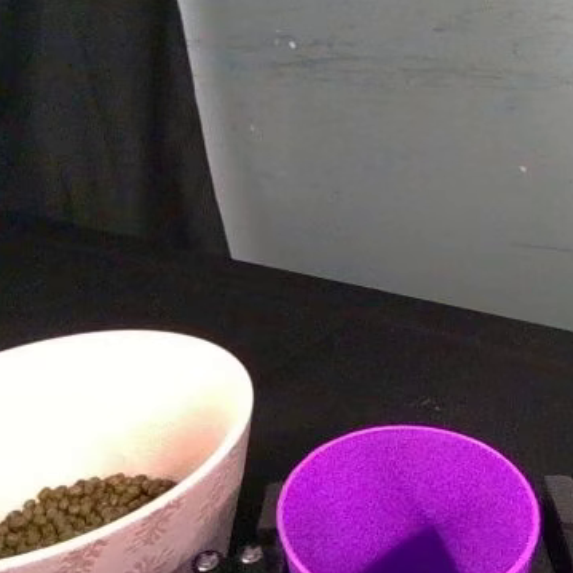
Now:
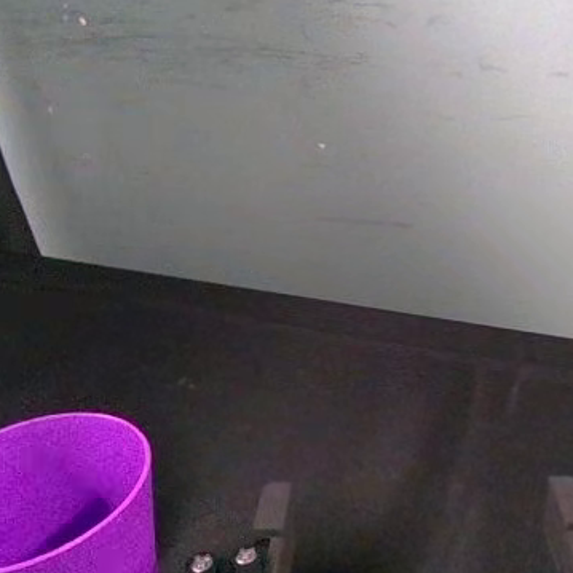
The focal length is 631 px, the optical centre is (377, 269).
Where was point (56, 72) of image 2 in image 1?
[262, 93]
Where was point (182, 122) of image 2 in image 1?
[379, 142]
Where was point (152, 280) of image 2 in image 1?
[370, 293]
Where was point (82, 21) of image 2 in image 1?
[291, 45]
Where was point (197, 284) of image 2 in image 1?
[418, 301]
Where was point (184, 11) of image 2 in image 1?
[392, 33]
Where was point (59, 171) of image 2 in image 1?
[255, 187]
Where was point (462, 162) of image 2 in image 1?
out of view
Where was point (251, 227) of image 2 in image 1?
[439, 250]
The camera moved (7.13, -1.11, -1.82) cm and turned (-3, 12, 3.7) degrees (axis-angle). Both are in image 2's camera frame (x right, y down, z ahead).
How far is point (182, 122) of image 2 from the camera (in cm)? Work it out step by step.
In image 1: (379, 142)
Lens distortion: small
Without the rotation = (379, 142) rotated by (3, -12, -3.7) degrees = (235, 108)
Disparity in x = 235 - 182 = 53 px
Pixels from centre = 235 - 377 = -142 px
Depth = (focal length · move right - pixels from centre · move ahead) / disparity = (631 · 7.13 - (-142) · (-1.82)) / 53 = (4499.03 - 258.44) / 53 = 4240.59 / 53 = 80.0 cm
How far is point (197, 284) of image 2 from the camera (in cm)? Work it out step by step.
In image 1: (418, 301)
Lens distortion: small
Without the rotation = (418, 301) rotated by (3, -12, -3.7) degrees = (286, 270)
Disparity in x = 286 - 197 = 89 px
Pixels from centre = 286 - 377 = -91 px
Depth = (focal length · move right - pixels from centre · move ahead) / disparity = (631 · 7.13 - (-91) · (-1.82)) / 89 = (4499.03 - 165.62) / 89 = 4333.41 / 89 = 48.7 cm
